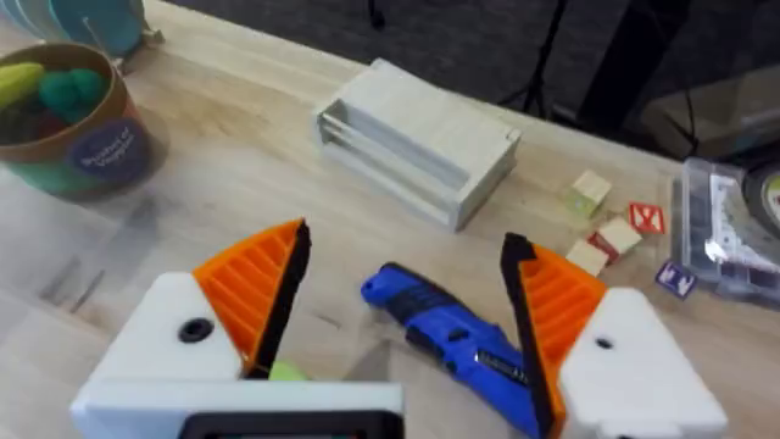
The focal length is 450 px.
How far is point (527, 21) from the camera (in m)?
2.06
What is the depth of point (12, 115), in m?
0.42
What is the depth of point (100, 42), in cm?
53.1
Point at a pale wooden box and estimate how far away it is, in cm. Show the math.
Pixel: (399, 128)
Opposite edges: (335, 95), (495, 186)
Apparent size = sqrt((495 - 335)**2 + (186 - 95)**2) = 184 px
True size ~ 19.0 cm
Distance = focal length * true size / apparent size = 450 * 19.0 / 184 = 46.5 cm
